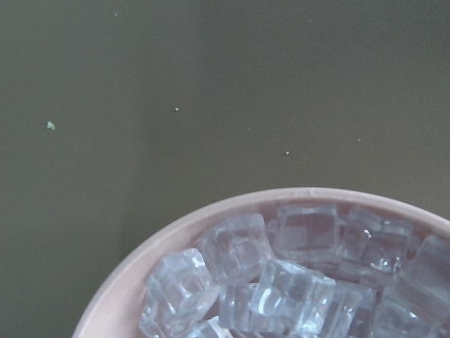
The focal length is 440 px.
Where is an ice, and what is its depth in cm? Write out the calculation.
Location: (180, 287)
Opposite edges: (152, 273), (198, 319)
Apparent size = sqrt((198 - 152)^2 + (319 - 273)^2) = 65 px
Physical size: about 2.8 cm
Depth = focal length * physical size / apparent size = 440 * 2.8 / 65 = 19.0 cm
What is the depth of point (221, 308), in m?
0.189
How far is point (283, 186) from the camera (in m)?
0.248
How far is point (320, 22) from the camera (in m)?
0.238
